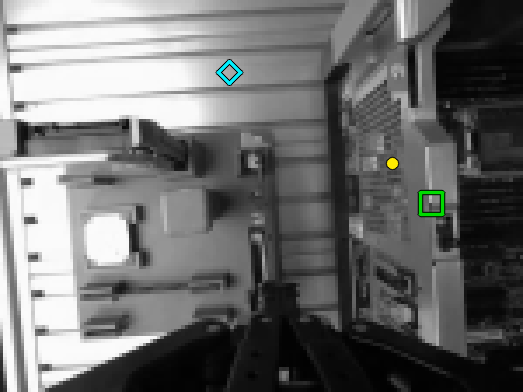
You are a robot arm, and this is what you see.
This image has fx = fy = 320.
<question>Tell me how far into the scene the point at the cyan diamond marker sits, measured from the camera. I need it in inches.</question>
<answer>approx. 13.3 inches</answer>
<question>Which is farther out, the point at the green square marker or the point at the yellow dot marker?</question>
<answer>the point at the yellow dot marker</answer>
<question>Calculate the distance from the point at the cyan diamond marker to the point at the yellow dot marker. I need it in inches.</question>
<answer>approx. 8.0 inches</answer>
